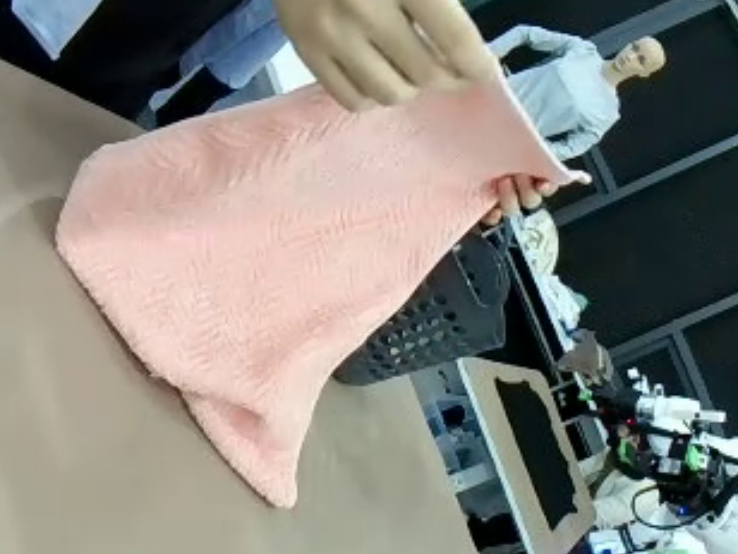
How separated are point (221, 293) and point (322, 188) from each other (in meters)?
0.121

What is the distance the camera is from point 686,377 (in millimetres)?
4844

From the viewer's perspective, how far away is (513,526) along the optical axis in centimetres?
212.1

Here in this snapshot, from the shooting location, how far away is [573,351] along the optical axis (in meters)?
4.566

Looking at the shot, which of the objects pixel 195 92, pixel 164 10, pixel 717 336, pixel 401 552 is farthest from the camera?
pixel 717 336

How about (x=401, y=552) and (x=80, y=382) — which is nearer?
(x=80, y=382)

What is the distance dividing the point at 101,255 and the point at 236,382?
0.152 m

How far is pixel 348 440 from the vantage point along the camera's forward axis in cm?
100.4

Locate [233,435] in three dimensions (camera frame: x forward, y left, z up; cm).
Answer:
(73.1, 11.7, -13.4)

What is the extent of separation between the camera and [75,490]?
54.5 centimetres

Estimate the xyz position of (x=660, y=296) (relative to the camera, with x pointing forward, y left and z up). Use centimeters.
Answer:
(499.3, -173.3, -10.0)

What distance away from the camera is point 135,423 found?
641mm

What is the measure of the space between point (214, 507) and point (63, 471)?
174mm

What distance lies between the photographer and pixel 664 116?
5.132 m

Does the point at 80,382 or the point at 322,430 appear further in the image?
the point at 322,430

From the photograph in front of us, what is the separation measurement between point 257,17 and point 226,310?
0.317 m

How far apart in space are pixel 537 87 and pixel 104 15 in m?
2.831

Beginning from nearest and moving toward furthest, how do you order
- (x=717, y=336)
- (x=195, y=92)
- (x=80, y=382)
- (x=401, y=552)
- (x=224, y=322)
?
(x=80, y=382) → (x=224, y=322) → (x=195, y=92) → (x=401, y=552) → (x=717, y=336)

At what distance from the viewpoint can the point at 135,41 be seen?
2.538 feet

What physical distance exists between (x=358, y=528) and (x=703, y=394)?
436.0cm

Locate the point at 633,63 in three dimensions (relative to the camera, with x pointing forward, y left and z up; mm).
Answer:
(3254, -1032, 851)

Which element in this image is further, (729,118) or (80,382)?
(729,118)

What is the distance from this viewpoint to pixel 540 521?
7.226 ft
